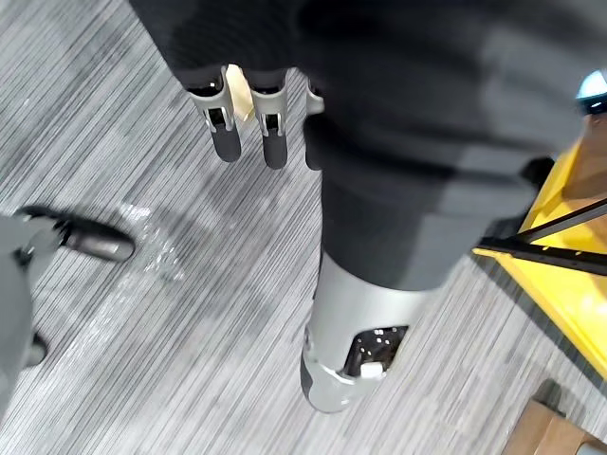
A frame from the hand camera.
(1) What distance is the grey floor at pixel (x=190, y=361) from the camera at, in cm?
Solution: 63.0 centimetres
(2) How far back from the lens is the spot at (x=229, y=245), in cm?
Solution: 63.1 centimetres
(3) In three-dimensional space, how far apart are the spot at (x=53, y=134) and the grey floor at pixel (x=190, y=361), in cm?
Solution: 52.7 centimetres
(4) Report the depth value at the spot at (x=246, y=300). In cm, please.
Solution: 65.2 centimetres
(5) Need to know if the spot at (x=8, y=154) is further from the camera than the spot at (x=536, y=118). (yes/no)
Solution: yes
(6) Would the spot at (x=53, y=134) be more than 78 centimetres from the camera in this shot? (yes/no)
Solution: no
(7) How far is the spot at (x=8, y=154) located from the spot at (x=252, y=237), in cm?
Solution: 47.3 centimetres
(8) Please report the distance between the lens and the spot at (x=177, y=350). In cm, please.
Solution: 62.3 centimetres
